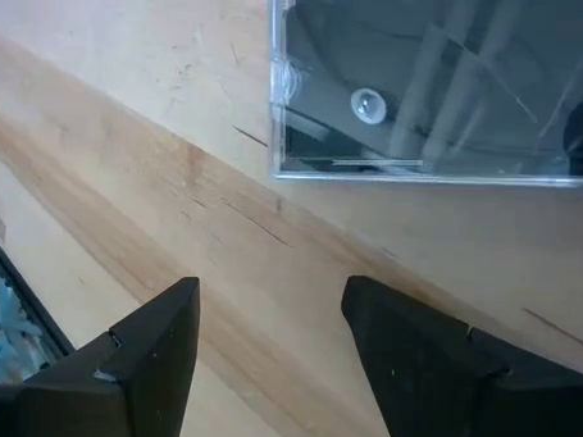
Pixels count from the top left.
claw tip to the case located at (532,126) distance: 6.5 cm
